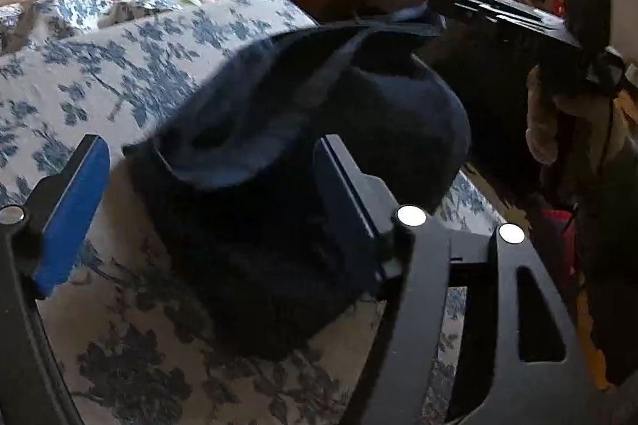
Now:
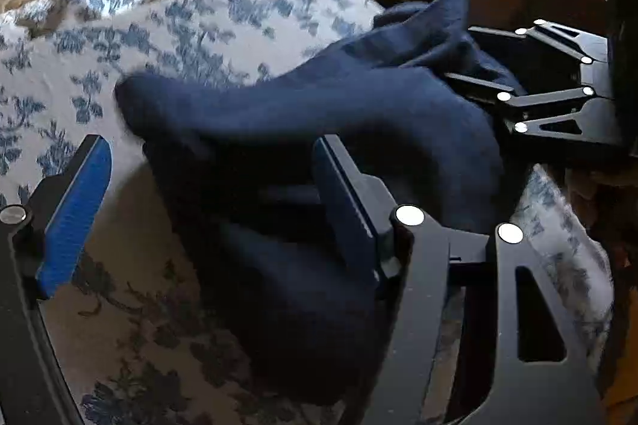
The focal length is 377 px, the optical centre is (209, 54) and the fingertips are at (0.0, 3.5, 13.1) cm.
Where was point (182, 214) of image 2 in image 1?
[164, 204]
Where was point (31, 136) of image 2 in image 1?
[26, 135]
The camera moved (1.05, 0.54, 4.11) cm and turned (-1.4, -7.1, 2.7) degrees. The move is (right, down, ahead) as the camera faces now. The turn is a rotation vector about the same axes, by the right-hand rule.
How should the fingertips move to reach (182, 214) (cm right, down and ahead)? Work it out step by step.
In image 1: (164, 204)
Lens distortion: too large to triangulate
Estimated depth: about 15.7 cm
Right of the camera: about -1.2 cm
Down from the camera: about 7.1 cm
Offset = (right, down, depth) - fingertips = (-1.2, 7.1, 15.7) - (0.0, 3.5, 13.1) = (-1.2, 3.6, 2.6) cm
Would closing now pinch that exact spot? no
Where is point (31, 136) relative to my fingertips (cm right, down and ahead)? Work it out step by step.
In image 1: (26, 135)
Lens distortion: noticeable, but triangulation still works here
Without the rotation = (26, 135) rotated by (1.4, 7.1, -2.7) degrees = (85, 129)
Parallax in x = 85 - 31 = 54 px
Pixels from centre = 85 - 209 = -124 px
Depth = (focal length * move right - pixels from centre * move ahead) / parallax = (377 * 1.05 - (-124) * 4.11) / 54 = (395.85 - (-509.64)) / 54 = 905.49 / 54 = 16.8 cm
Right of the camera: about -8.8 cm
Down from the camera: about 4.1 cm
Offset = (right, down, depth) - fingertips = (-8.8, 4.1, 16.8) - (0.0, 3.5, 13.1) = (-8.8, 0.6, 3.7) cm
Would closing now pinch that exact spot? no
